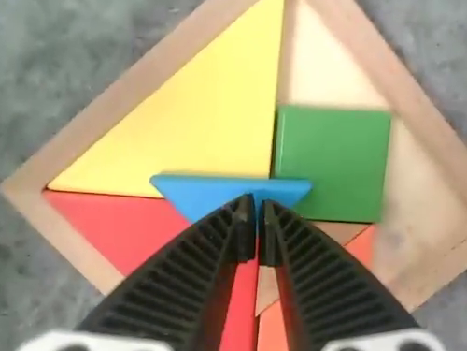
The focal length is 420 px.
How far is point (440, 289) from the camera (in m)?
0.157
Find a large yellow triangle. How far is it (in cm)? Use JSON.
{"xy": [197, 118], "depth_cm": 13.8}
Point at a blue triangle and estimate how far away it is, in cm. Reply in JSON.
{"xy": [205, 192], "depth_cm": 13.6}
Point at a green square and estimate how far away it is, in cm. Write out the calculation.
Location: (332, 161)
Edges: (326, 221), (334, 108)
Size in pixels = √((334 - 326)² + (221 - 108)²) = 113 px
True size ≈ 3.7 cm
Distance = focal length × true size / size in pixels = 420 × 3.7 / 113 = 13.8 cm
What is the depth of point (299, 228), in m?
0.112
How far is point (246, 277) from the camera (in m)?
0.140
